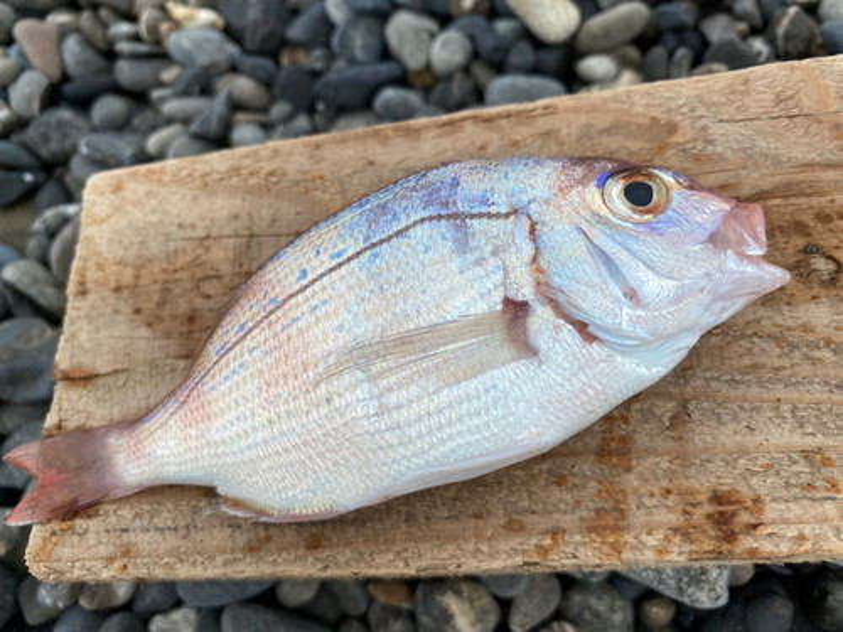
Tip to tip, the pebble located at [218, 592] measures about 3 centimeters.
